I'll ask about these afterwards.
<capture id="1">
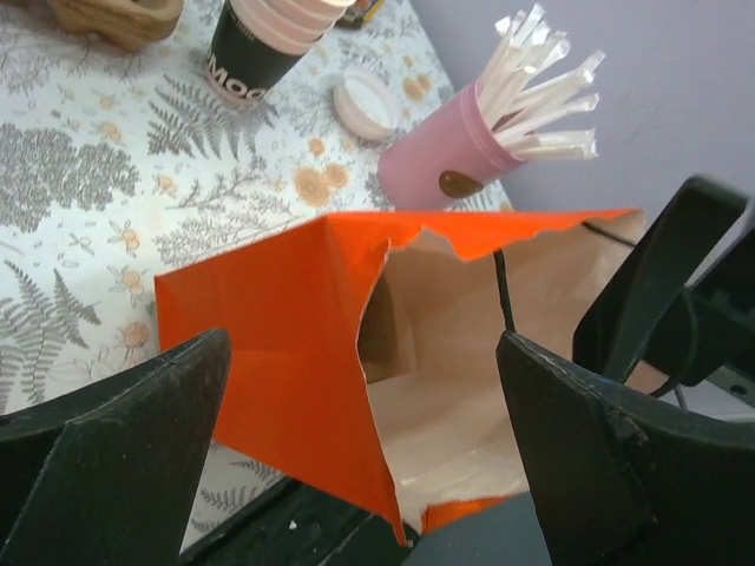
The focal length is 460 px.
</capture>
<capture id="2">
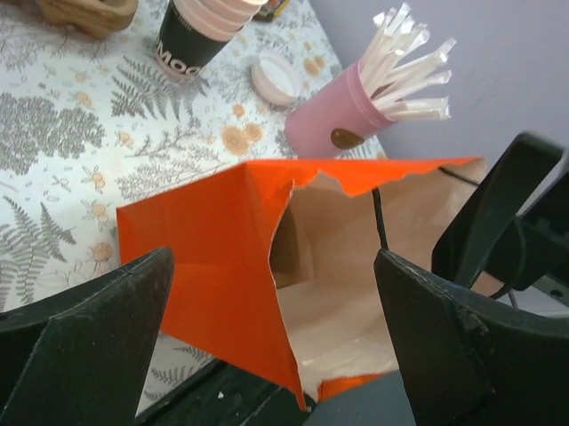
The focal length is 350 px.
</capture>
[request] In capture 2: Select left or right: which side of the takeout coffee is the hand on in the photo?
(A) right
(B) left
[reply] A
